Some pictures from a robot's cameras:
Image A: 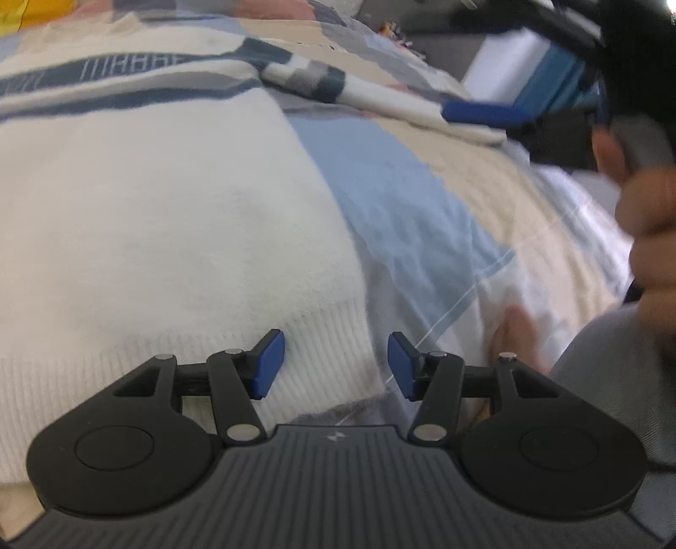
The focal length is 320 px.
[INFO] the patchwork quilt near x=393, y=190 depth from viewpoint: 27.8 cm
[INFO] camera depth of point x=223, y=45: 38.3 cm
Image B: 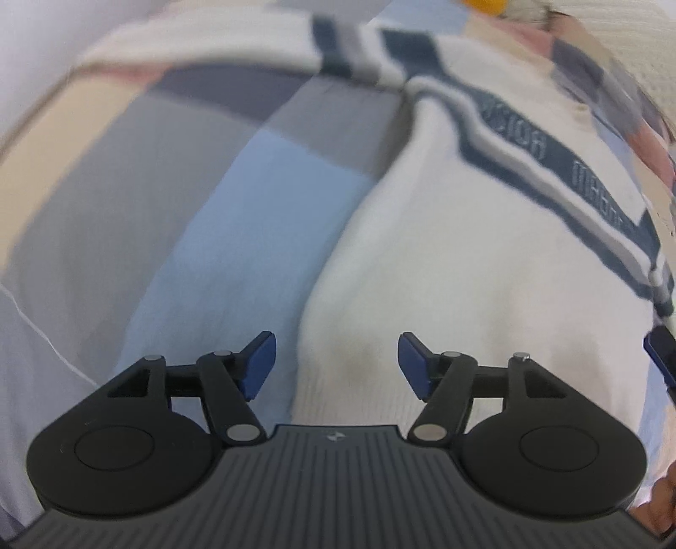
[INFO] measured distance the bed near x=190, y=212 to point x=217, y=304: 8.0 cm
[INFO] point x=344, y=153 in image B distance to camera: 29.2 cm
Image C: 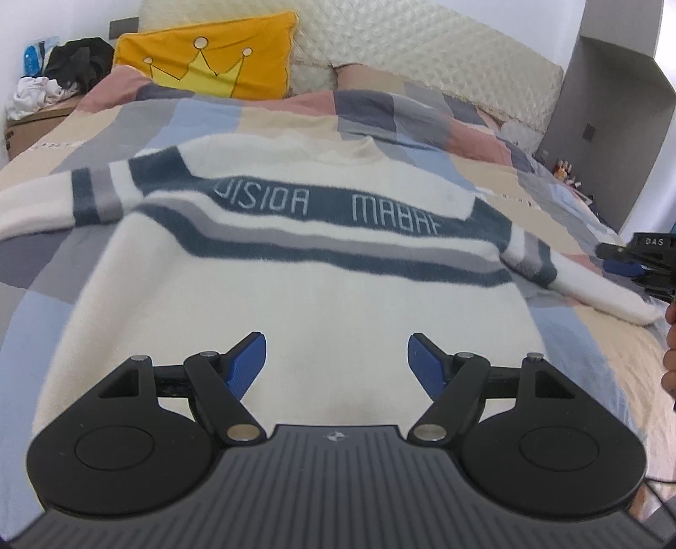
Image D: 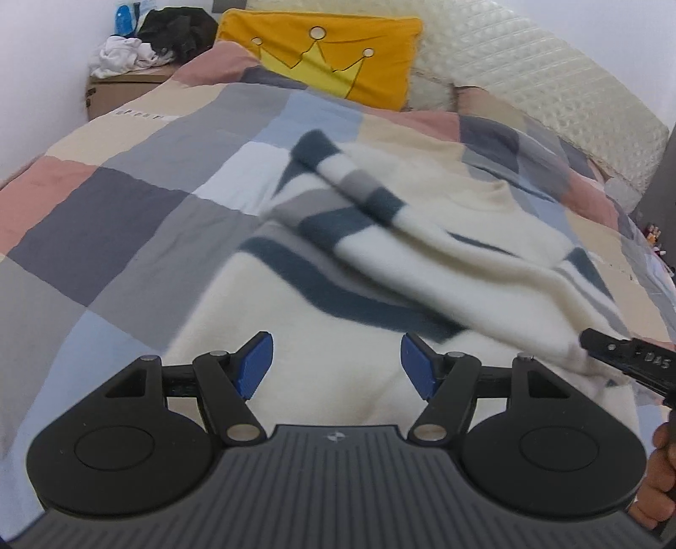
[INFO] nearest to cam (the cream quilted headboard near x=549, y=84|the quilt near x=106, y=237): The quilt
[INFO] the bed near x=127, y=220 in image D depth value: 28.6 cm
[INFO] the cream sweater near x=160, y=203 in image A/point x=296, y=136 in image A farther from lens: Point x=296, y=136 in image A
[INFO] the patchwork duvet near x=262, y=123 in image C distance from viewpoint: 68.5 cm
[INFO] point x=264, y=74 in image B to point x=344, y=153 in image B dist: 15.0 cm
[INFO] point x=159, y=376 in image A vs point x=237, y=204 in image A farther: Point x=237, y=204 in image A
